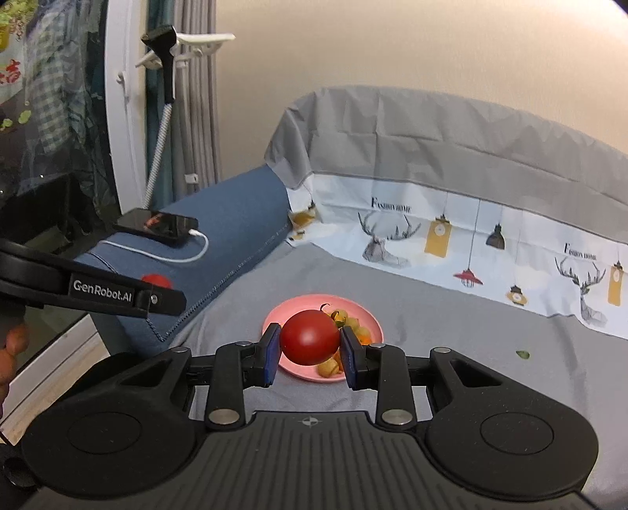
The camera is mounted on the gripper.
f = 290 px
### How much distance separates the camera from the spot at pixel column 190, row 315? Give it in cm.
Approx. 47.7 cm

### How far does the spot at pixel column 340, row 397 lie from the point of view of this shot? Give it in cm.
Approx. 38.9 cm

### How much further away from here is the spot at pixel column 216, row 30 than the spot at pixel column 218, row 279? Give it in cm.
Approx. 35.4 cm

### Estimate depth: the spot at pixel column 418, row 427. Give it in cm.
Approx. 5.5 cm

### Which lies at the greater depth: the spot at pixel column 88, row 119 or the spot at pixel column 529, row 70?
The spot at pixel column 88, row 119

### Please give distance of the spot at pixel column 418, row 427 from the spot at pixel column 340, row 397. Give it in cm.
Approx. 36.9 cm

